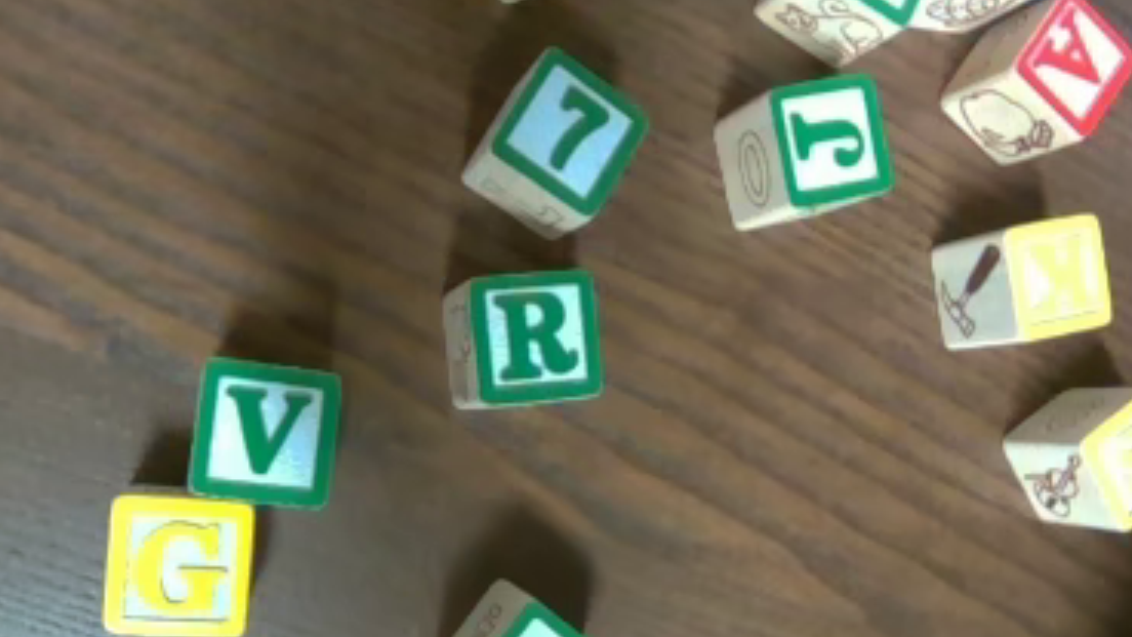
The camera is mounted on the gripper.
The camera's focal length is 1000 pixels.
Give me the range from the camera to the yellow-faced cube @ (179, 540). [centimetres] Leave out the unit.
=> 21.6
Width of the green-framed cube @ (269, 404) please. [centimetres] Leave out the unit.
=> 3.0
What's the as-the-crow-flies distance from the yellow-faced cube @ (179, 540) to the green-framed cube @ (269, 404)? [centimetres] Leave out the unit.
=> 3.5
